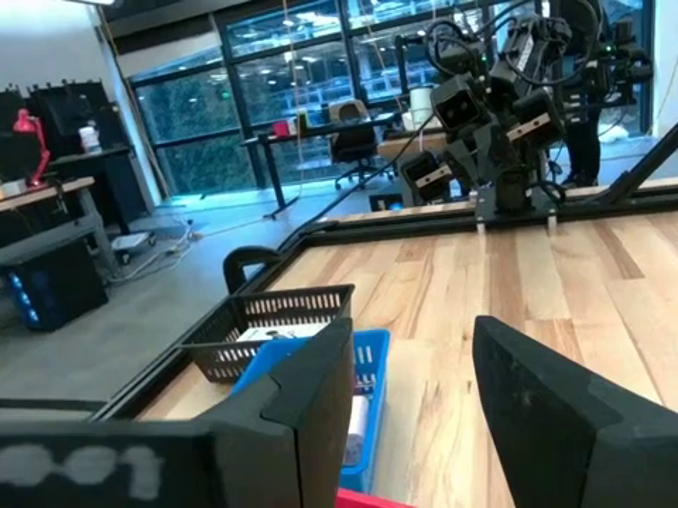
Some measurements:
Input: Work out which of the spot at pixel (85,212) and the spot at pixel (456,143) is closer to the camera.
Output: spot at pixel (456,143)
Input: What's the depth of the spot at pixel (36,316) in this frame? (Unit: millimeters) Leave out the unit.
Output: 3007
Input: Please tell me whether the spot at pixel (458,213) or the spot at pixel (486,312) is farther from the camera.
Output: spot at pixel (458,213)
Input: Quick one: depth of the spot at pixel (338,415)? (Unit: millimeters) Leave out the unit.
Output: 82
